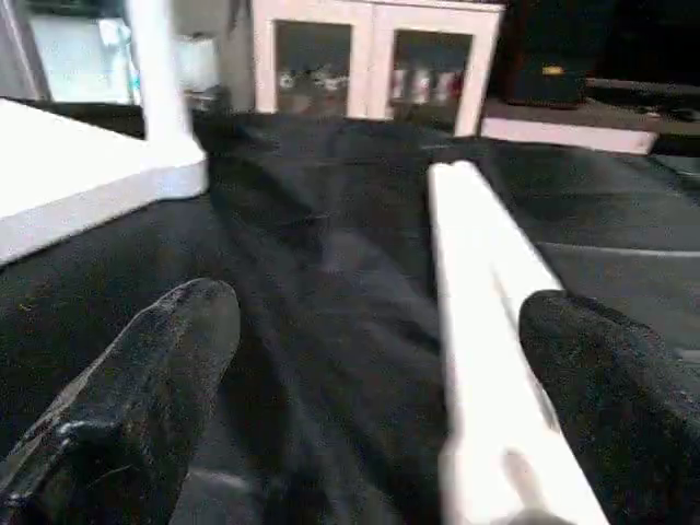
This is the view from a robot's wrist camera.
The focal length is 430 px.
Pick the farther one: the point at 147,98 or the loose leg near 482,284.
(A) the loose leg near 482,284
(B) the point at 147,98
(B)
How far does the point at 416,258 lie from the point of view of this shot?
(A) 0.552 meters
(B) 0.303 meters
(B)
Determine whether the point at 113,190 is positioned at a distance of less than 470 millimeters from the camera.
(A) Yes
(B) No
(A)
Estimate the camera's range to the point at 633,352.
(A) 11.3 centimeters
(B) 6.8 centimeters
(B)
